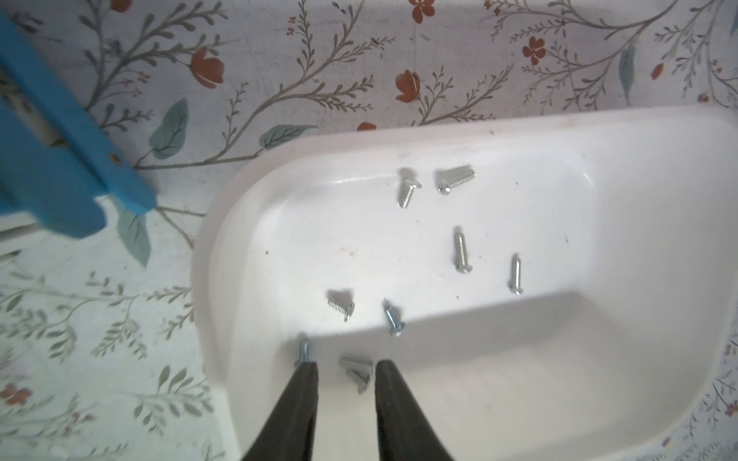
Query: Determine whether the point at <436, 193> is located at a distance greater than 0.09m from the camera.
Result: Yes.
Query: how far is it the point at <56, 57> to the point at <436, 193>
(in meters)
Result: 0.191
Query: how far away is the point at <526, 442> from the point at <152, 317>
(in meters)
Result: 0.217
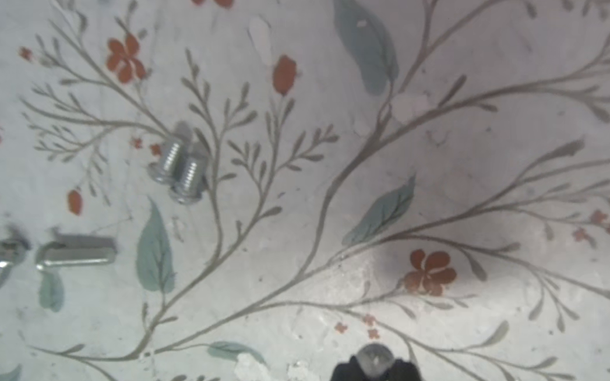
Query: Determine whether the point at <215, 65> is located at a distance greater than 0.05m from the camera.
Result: Yes.
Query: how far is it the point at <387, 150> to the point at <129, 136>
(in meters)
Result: 0.080
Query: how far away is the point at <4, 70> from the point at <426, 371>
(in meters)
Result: 0.160
